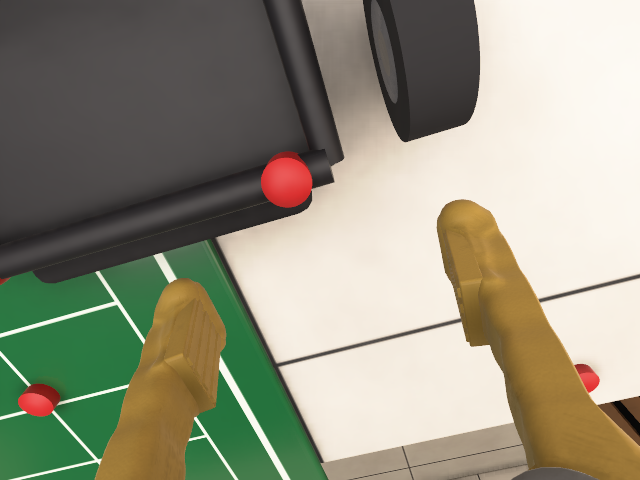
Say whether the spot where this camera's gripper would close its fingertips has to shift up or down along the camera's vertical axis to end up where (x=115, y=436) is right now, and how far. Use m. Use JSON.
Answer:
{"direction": "down", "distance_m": 0.030}

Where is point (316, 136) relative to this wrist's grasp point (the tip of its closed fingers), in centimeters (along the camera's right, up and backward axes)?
(-0.3, 5.0, -0.2)

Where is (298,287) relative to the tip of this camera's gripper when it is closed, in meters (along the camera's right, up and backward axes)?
(-0.015, -0.016, -0.102)

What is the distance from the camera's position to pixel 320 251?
8.88 inches

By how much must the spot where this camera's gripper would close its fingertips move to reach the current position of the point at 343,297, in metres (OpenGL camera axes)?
(0.013, -0.023, -0.105)

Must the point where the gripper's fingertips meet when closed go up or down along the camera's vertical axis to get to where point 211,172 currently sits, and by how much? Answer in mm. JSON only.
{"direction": "up", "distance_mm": 40}

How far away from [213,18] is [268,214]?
0.076m

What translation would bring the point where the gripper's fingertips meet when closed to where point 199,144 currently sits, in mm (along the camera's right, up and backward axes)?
(-49, 51, -17)

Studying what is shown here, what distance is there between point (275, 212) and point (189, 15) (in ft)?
0.259

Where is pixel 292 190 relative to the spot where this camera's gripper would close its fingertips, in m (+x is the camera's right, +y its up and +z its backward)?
(-0.011, 0.030, 0.001)

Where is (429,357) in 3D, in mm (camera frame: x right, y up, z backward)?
(75, -80, -264)

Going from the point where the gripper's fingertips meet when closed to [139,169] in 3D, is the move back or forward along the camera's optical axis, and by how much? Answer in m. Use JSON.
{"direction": "forward", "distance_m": 0.021}

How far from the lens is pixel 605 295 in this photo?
243 mm

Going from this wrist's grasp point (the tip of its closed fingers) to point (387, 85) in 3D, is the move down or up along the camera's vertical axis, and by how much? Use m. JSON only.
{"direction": "up", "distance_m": 0.075}

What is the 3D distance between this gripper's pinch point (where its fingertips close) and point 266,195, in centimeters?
3.5

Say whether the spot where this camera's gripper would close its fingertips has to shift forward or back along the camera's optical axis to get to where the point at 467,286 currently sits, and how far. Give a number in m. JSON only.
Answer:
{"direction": "back", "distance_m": 0.042}

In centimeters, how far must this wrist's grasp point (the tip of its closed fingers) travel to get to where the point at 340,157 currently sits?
4.4

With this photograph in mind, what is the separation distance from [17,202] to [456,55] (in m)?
0.178

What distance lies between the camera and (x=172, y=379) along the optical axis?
0.331ft

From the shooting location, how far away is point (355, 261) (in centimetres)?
22.9
